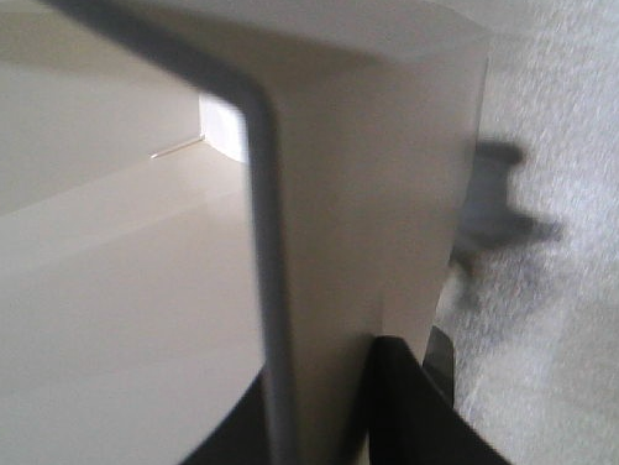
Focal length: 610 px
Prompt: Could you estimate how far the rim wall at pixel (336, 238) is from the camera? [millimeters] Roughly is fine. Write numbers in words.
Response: ninety-one millimetres

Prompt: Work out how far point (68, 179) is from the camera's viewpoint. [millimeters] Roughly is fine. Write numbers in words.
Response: four hundred fifty-five millimetres

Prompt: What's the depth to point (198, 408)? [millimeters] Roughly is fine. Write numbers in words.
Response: two hundred eighty-nine millimetres

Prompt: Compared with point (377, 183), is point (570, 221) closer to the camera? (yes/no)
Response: no

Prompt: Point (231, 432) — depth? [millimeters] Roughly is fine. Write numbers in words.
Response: eighty-four millimetres

